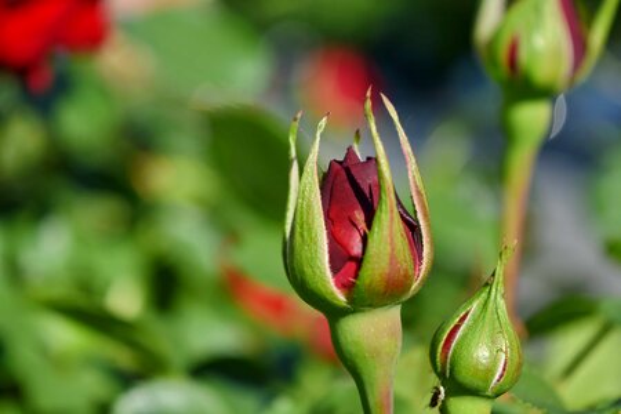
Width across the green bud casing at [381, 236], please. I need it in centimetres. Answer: 2.5
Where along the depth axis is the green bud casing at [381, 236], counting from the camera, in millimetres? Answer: 370
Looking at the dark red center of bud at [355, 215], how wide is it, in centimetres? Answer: 1.4
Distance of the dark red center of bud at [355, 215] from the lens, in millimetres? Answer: 375
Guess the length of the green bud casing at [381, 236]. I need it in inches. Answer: 1.4
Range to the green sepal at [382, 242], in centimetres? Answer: 37.1
